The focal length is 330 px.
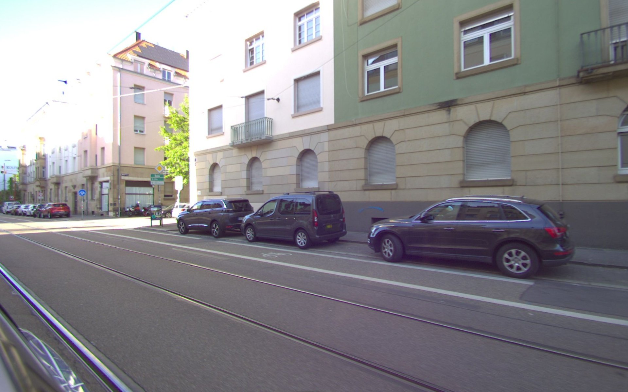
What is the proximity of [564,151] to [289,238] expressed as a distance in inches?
335

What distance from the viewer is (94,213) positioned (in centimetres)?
3652

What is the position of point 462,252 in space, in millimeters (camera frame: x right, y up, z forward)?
(3405, -1232, 7227)

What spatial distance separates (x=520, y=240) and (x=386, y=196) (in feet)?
21.3

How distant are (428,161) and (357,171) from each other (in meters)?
3.06

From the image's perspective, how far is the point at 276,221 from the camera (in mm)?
11507

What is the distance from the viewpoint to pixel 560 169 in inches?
368

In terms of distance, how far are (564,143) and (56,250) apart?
1552 centimetres

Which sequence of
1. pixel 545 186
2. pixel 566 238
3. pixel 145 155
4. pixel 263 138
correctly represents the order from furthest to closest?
pixel 145 155, pixel 263 138, pixel 545 186, pixel 566 238

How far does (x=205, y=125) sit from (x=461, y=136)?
16120 mm

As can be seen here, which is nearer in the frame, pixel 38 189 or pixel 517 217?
pixel 517 217

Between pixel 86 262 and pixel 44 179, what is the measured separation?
57240 millimetres

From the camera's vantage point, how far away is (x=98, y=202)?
3539 centimetres

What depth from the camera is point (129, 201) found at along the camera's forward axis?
34.1 m

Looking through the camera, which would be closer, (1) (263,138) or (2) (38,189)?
(1) (263,138)

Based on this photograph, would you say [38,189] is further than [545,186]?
Yes

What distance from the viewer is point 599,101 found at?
8804 millimetres

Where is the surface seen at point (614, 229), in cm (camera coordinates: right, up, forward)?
(804, -89, 859)

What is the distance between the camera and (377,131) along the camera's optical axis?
13.2 meters

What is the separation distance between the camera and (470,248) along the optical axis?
714cm

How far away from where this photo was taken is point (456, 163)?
11169mm

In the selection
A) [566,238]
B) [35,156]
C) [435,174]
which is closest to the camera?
[566,238]

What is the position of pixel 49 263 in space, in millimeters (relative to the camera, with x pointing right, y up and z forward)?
(-6215, -1604, 7812)
